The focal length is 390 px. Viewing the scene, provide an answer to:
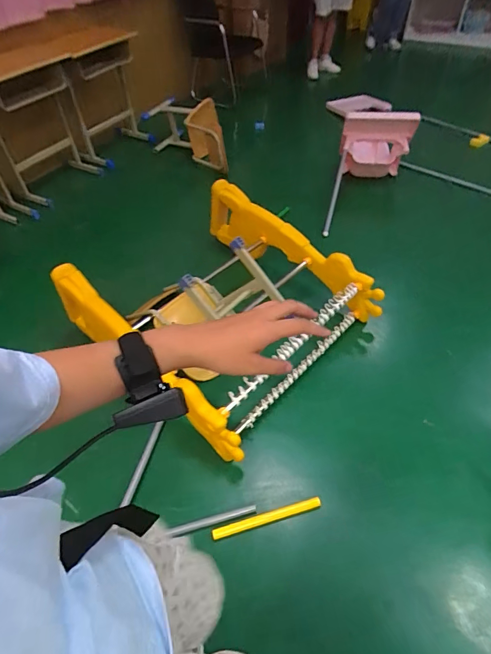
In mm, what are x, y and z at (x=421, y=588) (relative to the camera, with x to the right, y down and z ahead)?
(507, 752, 1125)

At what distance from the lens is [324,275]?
1.80 meters

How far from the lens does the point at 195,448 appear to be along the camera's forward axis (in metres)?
1.40

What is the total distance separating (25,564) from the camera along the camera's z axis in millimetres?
208

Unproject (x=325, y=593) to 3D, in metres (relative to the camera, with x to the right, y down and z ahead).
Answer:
(0.233, 0.777, 1.138)

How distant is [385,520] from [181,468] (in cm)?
69.8

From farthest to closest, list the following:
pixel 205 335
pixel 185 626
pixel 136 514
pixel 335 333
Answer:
pixel 335 333 → pixel 185 626 → pixel 136 514 → pixel 205 335

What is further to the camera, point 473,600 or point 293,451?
point 293,451

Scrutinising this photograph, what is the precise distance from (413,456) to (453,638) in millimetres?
536

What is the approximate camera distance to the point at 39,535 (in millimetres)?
231

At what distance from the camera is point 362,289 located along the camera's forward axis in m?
1.74

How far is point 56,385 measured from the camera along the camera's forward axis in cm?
34.1

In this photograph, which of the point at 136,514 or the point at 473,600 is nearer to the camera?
the point at 136,514

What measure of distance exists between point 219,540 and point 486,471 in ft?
3.17

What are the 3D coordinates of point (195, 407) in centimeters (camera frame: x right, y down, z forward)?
(-16.4, 26.5, 129.6)

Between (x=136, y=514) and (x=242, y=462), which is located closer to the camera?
(x=136, y=514)

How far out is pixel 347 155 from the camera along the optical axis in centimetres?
265.2

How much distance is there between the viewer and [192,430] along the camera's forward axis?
1.41m

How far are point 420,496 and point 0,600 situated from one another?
4.701 feet

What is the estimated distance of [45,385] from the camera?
333 mm

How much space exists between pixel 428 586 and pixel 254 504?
552 mm

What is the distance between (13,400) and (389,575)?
124.5cm

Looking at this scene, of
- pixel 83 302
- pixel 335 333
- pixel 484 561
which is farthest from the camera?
pixel 335 333
